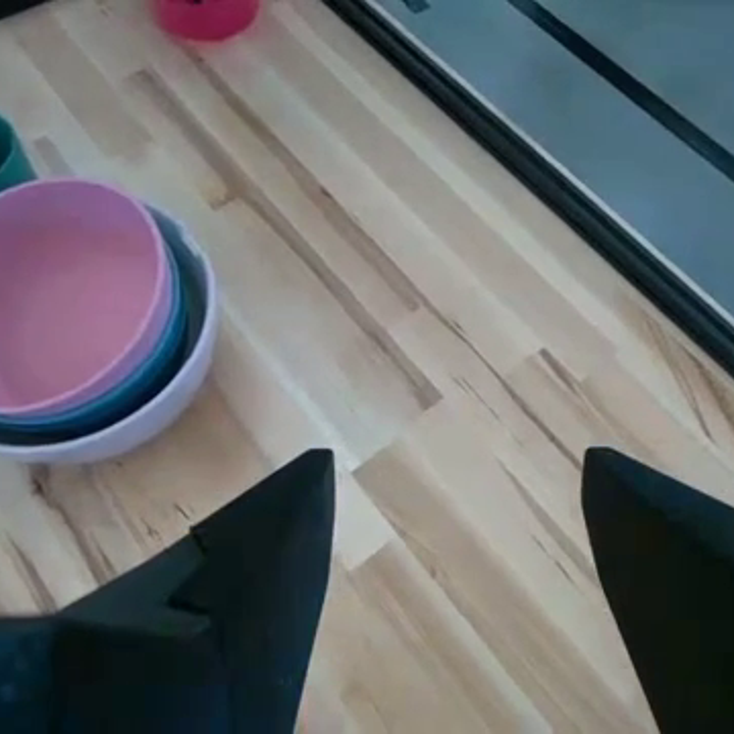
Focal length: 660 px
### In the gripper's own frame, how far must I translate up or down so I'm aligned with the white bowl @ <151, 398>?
Down 9.9 cm.

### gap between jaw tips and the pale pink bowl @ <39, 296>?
41.1 cm.

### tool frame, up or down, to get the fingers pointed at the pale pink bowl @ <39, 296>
Down.

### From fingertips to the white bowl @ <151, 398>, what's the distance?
32.1 cm.

